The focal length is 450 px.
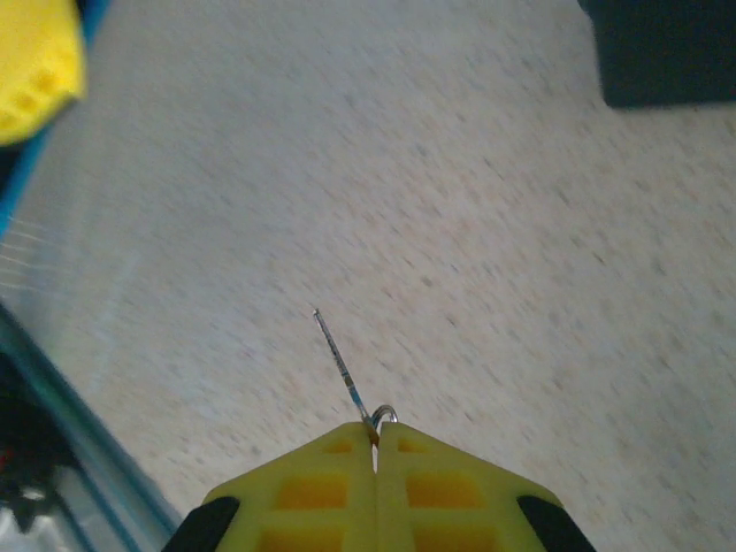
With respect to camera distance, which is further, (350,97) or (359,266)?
(350,97)

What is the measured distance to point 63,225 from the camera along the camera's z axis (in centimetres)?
46.4

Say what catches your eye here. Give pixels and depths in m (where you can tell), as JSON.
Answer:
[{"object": "key", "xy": [343, 366]}, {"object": "counter", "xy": [483, 231], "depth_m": 0.216}]

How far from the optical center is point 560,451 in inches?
6.94

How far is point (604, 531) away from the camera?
0.16 metres

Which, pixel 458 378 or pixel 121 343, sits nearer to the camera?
pixel 458 378

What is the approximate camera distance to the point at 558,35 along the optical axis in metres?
0.22

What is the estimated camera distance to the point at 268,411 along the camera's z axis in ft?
0.85

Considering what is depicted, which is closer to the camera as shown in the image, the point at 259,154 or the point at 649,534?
the point at 649,534

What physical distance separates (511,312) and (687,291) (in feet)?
0.22

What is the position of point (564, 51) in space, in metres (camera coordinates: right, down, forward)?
(0.095, -0.112, 0.217)

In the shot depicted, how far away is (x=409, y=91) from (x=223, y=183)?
15.6cm

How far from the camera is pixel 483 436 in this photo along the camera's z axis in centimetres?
19.3

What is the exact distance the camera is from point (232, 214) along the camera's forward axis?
1.050 feet

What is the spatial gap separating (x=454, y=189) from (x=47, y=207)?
0.49 m

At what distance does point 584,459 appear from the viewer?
171mm

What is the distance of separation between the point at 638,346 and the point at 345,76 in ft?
0.77

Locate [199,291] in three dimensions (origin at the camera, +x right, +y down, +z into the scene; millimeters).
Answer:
(-121, 8, 318)
